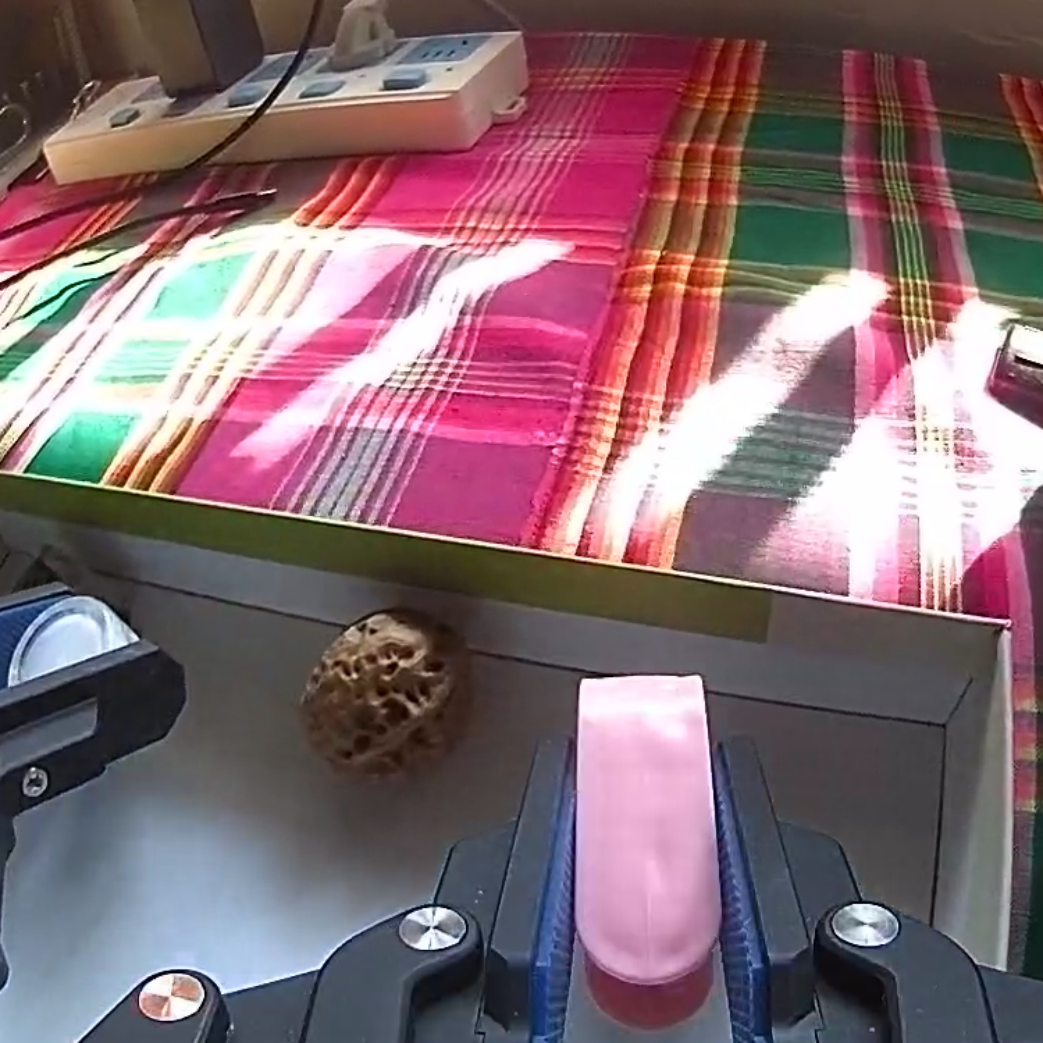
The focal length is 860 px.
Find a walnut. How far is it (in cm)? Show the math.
Position in the image: (390, 691)
Edges: (313, 669), (463, 718)
Apparent size = √((463 - 313)² + (718 - 669)²) = 158 px
Actual size ≈ 2.6 cm
Depth = focal length × actual size / apparent size = 860 × 2.6 / 158 = 14.2 cm
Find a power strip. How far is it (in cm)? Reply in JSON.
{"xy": [435, 95], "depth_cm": 28.3}
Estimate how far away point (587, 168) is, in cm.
28.3
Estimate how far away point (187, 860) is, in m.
0.139
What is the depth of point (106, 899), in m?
0.134
